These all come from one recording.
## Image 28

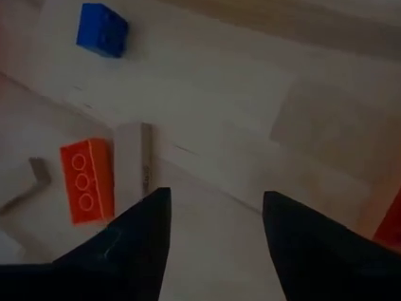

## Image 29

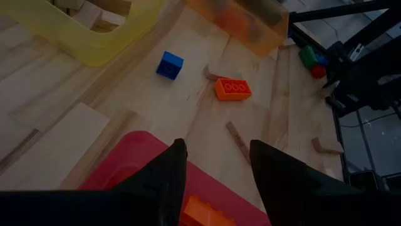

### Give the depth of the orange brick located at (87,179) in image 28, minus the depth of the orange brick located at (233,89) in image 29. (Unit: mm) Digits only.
-114

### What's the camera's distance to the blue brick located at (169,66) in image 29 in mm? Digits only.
304

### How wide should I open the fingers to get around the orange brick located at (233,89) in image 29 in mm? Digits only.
40

